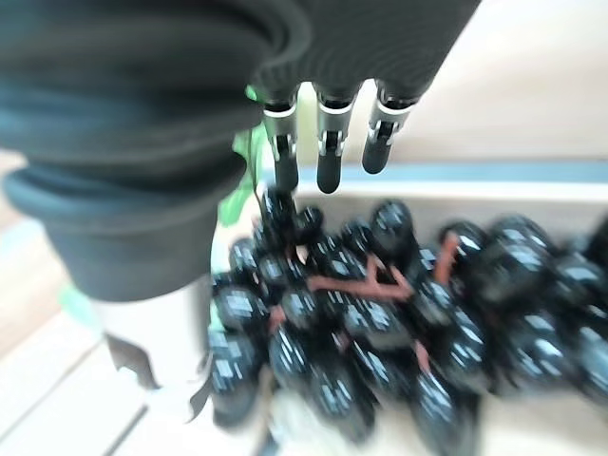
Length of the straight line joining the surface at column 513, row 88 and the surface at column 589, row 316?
144 mm.
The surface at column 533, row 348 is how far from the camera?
111 mm.
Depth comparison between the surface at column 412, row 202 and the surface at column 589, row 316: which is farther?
The surface at column 412, row 202.
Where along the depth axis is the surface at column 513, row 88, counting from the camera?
182 mm.
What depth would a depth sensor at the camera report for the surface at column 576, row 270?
113 mm.
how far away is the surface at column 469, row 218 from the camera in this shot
149 mm.
